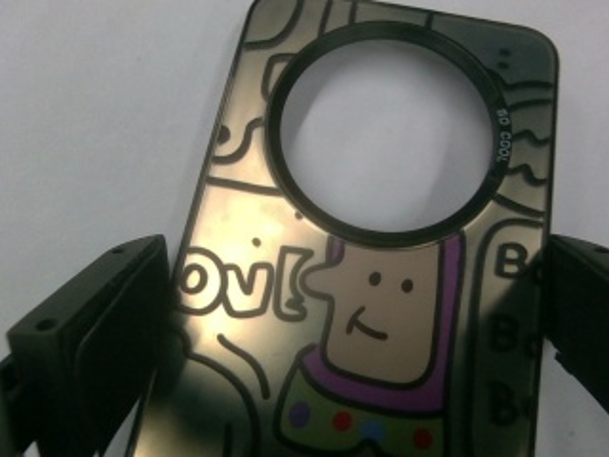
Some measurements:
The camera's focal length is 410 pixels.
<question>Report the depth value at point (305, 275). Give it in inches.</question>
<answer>3.2 inches</answer>
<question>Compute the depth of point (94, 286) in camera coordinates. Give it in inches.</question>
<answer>2.7 inches</answer>
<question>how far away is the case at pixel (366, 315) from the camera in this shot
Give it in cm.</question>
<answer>8.7 centimetres</answer>
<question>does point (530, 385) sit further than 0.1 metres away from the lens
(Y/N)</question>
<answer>N</answer>
